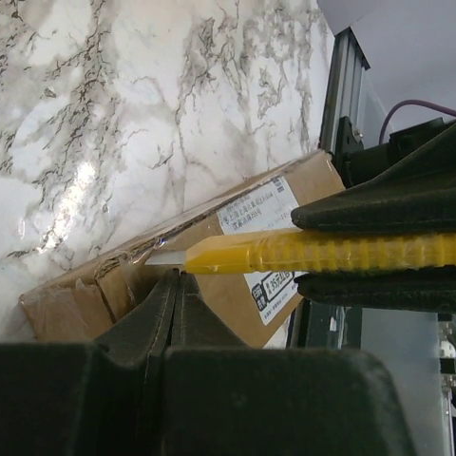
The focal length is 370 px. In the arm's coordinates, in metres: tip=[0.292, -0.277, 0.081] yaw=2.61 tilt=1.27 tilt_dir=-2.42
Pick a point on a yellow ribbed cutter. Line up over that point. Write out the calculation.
Yellow ribbed cutter: pixel (284, 249)
Spot straight below the gripper: (177, 279)
Error right in the picture ≈ -0.012 m (as if seen from straight overhead; perspective puts the point's pixel right of the landing spot)
Error up in the picture ≈ 0.001 m
Picture right, in the arm's axes = (cos(yaw), sin(yaw)) = (cos(2.61), sin(2.61)) = (-0.862, 0.507)
Picture up, in the arm's axes = (-sin(yaw), cos(yaw)) = (-0.507, -0.862)
Move = error right · picture right + error up · picture up = -0.012 · (-0.862, 0.507) + 0.001 · (-0.507, -0.862) = (0.010, -0.007) m
Target = tip + move = (0.292, -0.277) + (0.010, -0.007) = (0.302, -0.284) m
Distance to move = √(0.010² + (-0.007)²) = 0.012 m
Already lined up (within 0.02 m)? 0.012 < 0.02, so yes
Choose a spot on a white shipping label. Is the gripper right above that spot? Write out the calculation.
White shipping label: pixel (263, 209)
Spot straight below the gripper: (177, 279)
Error right in the picture ≈ 0.069 m
Error up in the picture ≈ 0.046 m
Picture right, in the arm's axes = (cos(yaw), sin(yaw)) = (cos(2.61), sin(2.61)) = (-0.862, 0.507)
Picture up, in the arm's axes = (-sin(yaw), cos(yaw)) = (-0.507, -0.862)
Move = error right · picture right + error up · picture up = 0.069 · (-0.862, 0.507) + 0.046 · (-0.507, -0.862) = (-0.083, -0.005) m
Target = tip + move = (0.292, -0.277) + (-0.083, -0.005) = (0.209, -0.282) m
Distance to move = √((-0.083)² + (-0.005)²) = 0.083 m
Lined up (within 0.02 m)? 0.083 ≥ 0.02, so no
